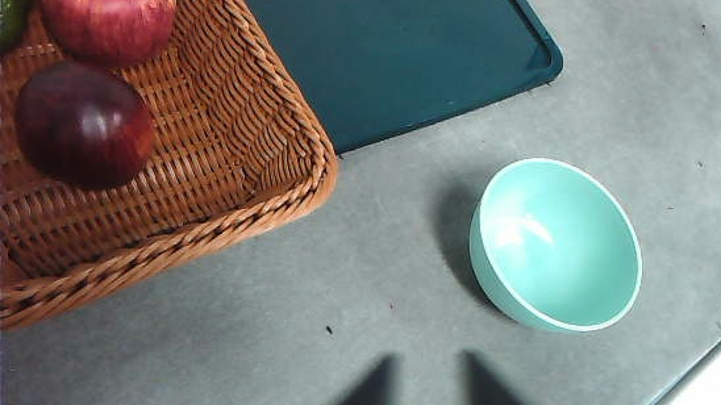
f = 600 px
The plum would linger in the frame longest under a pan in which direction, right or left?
left

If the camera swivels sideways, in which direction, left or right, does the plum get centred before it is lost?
left

